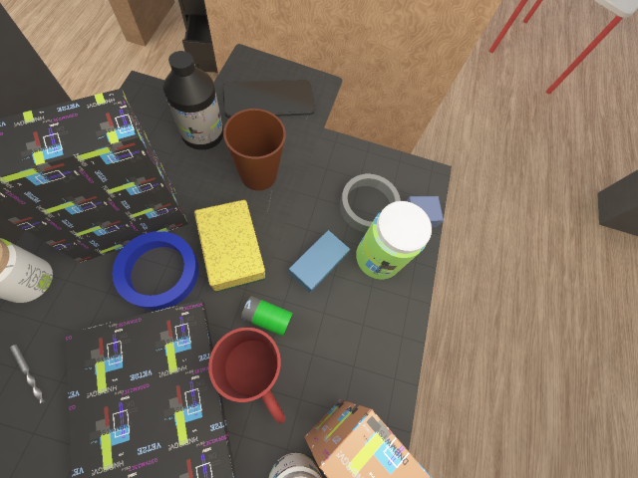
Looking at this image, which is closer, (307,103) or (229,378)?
(229,378)

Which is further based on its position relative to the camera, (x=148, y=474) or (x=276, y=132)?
(x=276, y=132)

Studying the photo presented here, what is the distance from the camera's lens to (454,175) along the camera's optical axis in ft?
5.326

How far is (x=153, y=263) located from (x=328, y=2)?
637mm

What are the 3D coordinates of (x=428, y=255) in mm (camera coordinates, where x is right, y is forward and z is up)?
(170, 552, -26)

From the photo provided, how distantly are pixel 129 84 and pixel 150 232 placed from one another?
297 millimetres

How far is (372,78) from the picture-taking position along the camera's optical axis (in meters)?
0.884

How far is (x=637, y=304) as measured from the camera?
4.874ft

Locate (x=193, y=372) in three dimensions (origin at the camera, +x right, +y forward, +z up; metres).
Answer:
(-0.152, 0.431, -0.163)

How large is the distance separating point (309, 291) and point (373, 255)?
10.7cm

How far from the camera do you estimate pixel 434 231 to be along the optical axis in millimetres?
569

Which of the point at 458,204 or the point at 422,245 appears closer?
the point at 422,245

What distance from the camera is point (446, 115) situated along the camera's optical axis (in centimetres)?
175.4

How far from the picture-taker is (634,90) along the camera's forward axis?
1.977 m

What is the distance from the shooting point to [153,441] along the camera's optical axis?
1.313 ft

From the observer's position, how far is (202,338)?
0.447 m

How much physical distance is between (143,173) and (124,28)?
1689 mm
